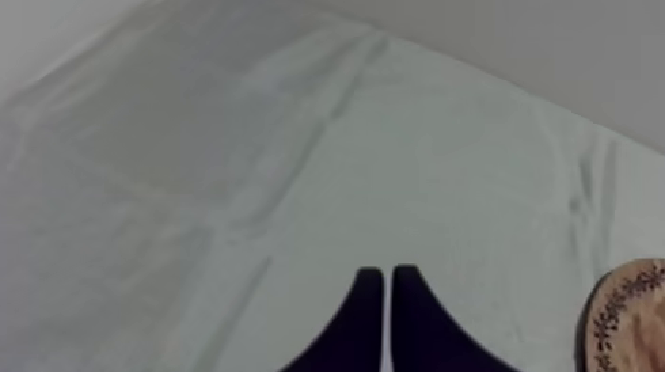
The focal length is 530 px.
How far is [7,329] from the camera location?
270 mm

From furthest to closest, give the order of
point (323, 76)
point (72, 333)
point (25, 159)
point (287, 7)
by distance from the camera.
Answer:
point (287, 7) → point (323, 76) → point (25, 159) → point (72, 333)

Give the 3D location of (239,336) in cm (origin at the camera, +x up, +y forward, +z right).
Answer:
(-8.9, 30.1, -5.6)

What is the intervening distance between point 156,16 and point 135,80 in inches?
5.14

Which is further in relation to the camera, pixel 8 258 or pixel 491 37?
pixel 491 37

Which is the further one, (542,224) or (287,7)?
(287,7)

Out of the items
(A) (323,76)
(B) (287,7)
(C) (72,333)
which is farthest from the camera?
(B) (287,7)

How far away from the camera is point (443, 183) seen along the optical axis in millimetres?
437

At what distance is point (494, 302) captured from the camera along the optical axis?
353mm

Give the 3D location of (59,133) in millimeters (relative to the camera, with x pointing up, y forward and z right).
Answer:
(42, 398, -231)

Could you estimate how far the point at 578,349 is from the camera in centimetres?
32.9

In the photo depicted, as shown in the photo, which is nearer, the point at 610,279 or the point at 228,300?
the point at 228,300

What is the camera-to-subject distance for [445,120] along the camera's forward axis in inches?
20.10

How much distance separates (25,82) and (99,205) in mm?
188

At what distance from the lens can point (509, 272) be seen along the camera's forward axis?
375 mm

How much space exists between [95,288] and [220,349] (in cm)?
9.1

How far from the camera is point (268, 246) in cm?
35.6

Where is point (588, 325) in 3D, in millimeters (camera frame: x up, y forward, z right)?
(-103, 337, 182)

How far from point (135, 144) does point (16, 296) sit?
6.44 inches

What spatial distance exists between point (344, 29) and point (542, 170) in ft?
0.943

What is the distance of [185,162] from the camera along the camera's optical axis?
1.317 feet

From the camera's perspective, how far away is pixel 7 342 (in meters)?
0.263

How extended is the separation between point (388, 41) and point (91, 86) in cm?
34.3
